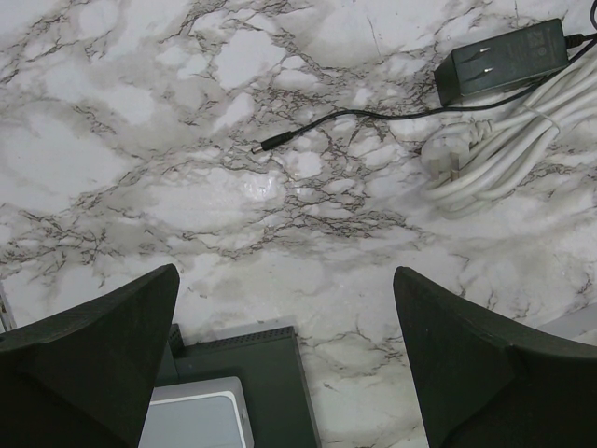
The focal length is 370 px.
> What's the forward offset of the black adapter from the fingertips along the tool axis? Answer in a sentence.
Along the tool axis, the black adapter sits beyond the tool tip by 16.0 centimeters.
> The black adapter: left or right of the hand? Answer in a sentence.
Relative to the end effector, the black adapter falls on the right.
